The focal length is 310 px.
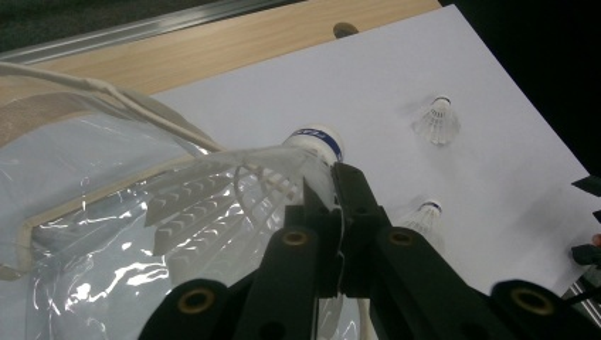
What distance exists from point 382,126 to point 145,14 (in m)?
1.166

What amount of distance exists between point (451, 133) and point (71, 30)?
130.3 cm

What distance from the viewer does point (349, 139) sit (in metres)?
0.432

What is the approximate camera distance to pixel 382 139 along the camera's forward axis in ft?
1.465

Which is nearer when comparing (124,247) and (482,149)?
(124,247)

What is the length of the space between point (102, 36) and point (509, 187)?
1312 millimetres

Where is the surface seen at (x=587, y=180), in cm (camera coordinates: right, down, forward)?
(36.3, 1.3, 38.6)

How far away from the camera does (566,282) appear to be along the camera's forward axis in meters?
0.447

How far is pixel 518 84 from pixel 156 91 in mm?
635

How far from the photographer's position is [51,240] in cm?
30.3

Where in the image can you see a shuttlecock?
(284, 176)

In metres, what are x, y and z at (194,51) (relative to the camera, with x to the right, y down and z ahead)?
(-0.150, -0.168, 0.434)

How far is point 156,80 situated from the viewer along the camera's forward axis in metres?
0.400

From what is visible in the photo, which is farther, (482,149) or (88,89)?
(482,149)

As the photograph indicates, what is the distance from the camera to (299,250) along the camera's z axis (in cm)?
6.8

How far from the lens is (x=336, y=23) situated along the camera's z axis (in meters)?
0.531

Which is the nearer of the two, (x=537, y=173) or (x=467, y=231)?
(x=467, y=231)

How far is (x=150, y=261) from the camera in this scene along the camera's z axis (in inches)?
12.52
